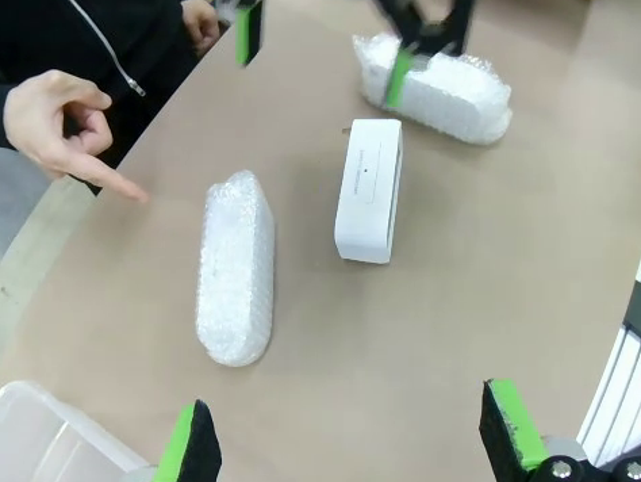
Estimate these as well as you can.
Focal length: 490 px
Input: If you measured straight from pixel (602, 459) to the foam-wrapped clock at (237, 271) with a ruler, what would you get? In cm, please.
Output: Best guess: 50.5 cm.
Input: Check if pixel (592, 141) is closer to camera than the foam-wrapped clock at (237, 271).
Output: no
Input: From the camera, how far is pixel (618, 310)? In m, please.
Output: Maybe 0.434 m.
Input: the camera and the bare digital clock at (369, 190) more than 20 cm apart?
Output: yes
